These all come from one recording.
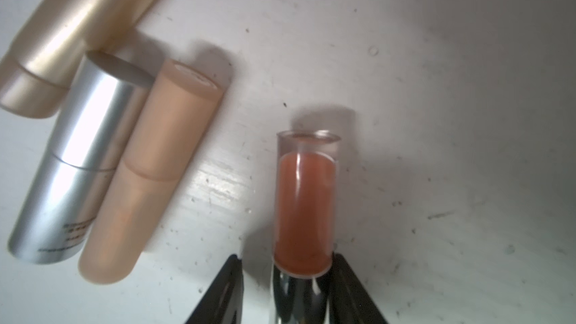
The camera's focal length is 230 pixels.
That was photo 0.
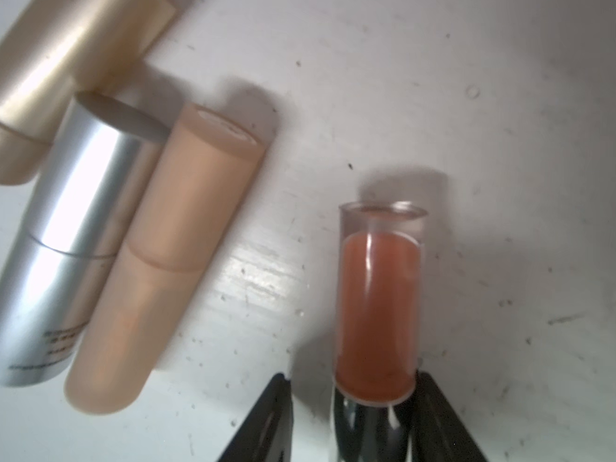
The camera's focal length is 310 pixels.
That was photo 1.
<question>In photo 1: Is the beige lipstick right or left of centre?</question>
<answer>left</answer>
